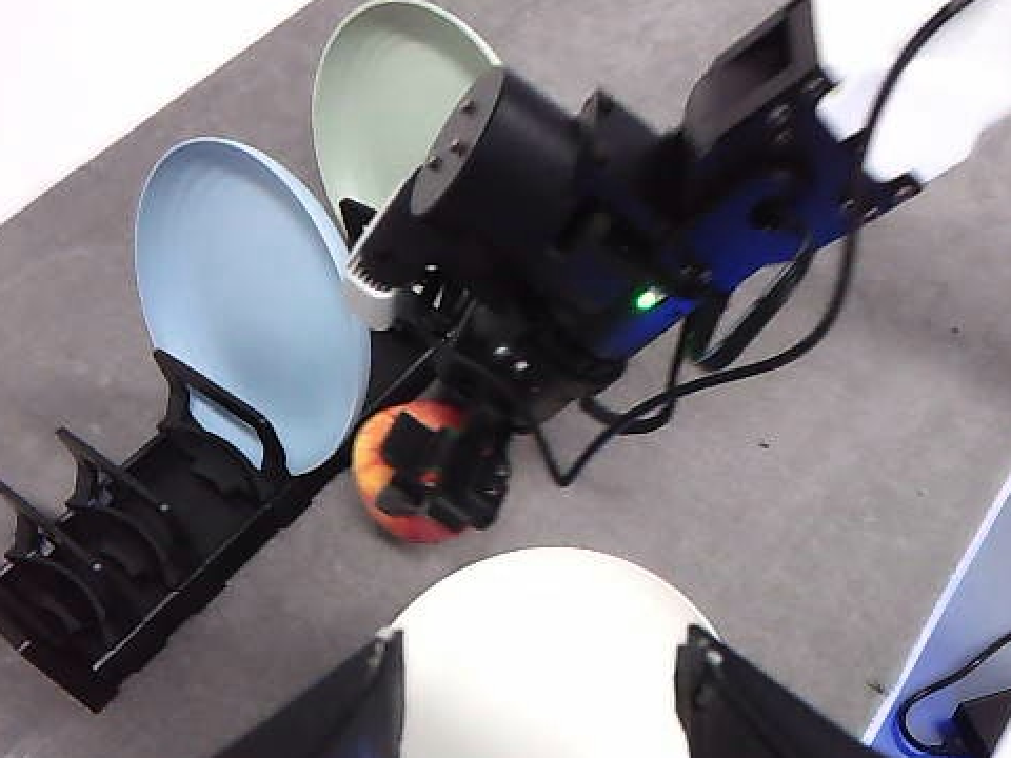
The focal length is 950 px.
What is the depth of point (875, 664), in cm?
50.2
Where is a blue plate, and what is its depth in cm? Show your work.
Location: (239, 253)
Endpoints: (145, 186), (365, 392)
Apparent size = √((365 − 145)² + (392 − 186)²) = 301 px
Physical size ≈ 18.0 cm
Distance from the camera = focal length × physical size / apparent size = 950 × 18.0 / 301 = 56.8 cm
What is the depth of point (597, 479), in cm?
59.3
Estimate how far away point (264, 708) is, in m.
0.524
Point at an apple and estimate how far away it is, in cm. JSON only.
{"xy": [373, 474], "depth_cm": 52.7}
